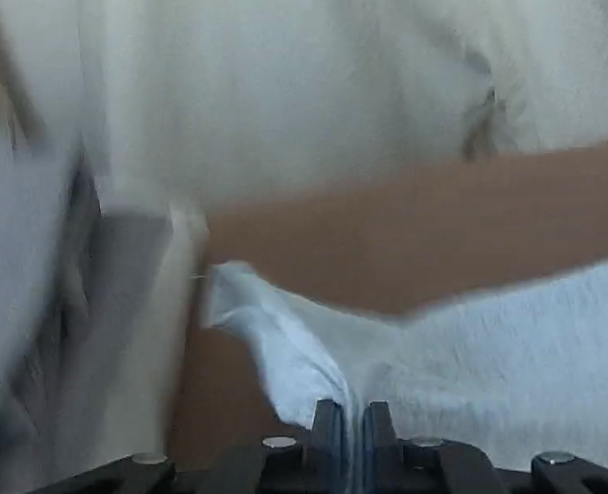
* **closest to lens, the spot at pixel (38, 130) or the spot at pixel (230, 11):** the spot at pixel (230, 11)
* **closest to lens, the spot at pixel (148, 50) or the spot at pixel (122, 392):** the spot at pixel (122, 392)
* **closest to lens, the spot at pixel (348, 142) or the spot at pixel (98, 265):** the spot at pixel (98, 265)
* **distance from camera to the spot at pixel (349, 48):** 0.500 metres
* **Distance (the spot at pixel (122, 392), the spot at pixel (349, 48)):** 0.384 metres
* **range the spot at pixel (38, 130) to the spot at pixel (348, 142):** 0.617 metres
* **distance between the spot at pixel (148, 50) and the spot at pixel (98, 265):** 0.370 metres
